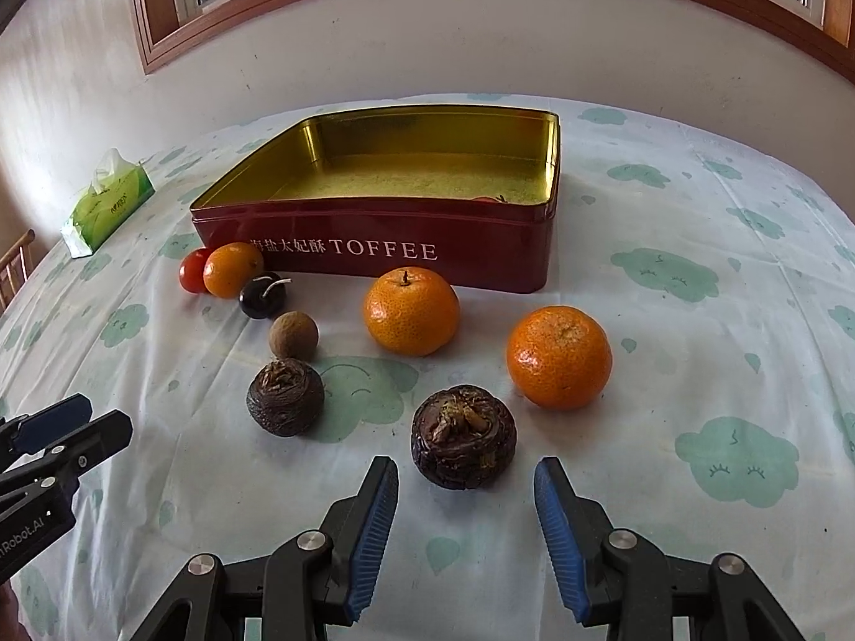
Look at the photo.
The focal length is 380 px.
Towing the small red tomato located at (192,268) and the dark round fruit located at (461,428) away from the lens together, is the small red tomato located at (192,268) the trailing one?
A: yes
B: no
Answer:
B: no
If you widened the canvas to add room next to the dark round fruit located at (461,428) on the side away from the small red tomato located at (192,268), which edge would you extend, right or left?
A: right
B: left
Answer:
A: right
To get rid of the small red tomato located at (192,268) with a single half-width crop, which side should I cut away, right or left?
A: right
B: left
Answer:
B: left
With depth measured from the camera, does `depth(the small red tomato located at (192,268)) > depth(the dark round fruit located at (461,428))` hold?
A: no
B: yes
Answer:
B: yes
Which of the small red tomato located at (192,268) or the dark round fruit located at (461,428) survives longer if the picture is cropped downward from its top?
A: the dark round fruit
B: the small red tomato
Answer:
A: the dark round fruit
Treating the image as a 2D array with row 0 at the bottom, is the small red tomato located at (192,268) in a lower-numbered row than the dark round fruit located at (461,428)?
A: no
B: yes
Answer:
A: no
